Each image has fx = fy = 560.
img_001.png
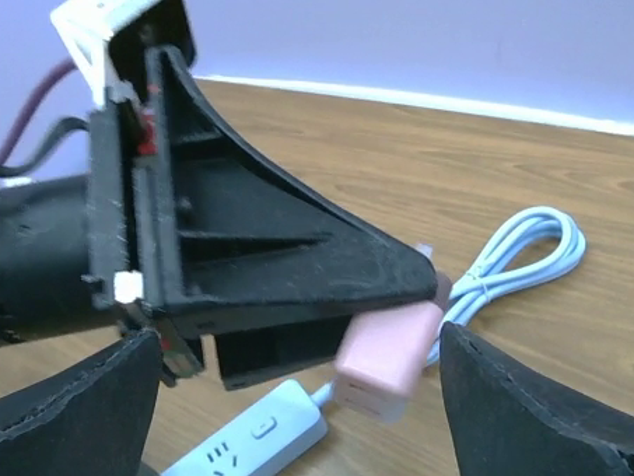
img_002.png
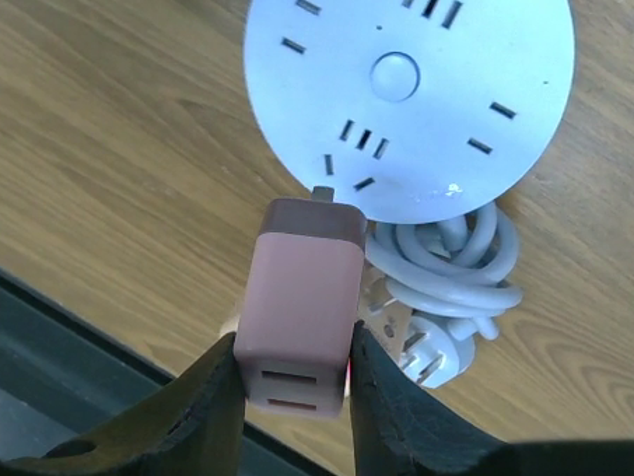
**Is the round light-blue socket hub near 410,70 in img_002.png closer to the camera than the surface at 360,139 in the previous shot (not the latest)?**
yes

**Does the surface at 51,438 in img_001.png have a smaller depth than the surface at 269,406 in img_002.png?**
yes

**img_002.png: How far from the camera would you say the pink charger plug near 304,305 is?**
124 mm

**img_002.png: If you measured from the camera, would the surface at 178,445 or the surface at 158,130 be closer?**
the surface at 178,445

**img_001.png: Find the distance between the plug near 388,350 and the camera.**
165 mm

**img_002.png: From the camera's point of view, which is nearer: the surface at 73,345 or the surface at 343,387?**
the surface at 343,387

